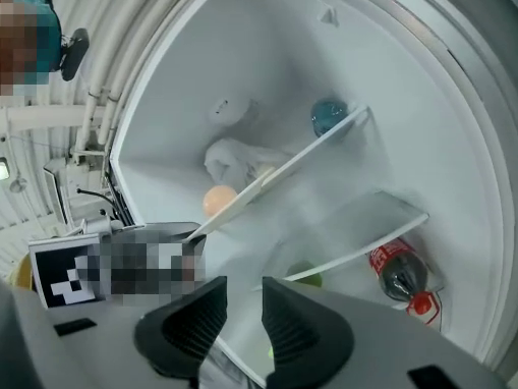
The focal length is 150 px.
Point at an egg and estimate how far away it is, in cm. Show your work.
Pixel: (221, 199)
Edges: (203, 212), (229, 186)
Size in the image = sqrt((229 - 203)**2 + (212 - 186)**2) = 37 px
True size ~ 4.7 cm
Distance = focal length * true size / size in the image = 150 * 4.7 / 37 = 19.1 cm
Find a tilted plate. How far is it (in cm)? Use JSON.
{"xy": [350, 237], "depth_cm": 45.7}
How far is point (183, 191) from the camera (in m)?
0.382
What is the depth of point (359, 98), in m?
0.180
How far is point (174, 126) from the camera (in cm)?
29.8
